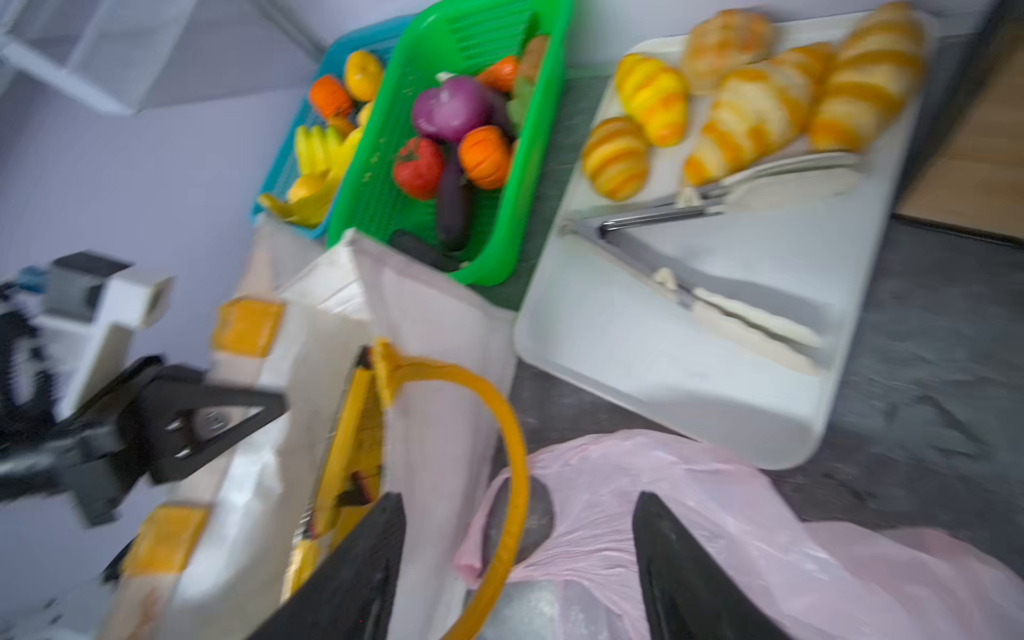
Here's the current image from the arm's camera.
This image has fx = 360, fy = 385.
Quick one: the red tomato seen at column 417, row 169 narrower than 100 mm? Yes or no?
yes
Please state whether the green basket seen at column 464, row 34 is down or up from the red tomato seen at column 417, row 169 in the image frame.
up
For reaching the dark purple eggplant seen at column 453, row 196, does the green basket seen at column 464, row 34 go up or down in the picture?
down
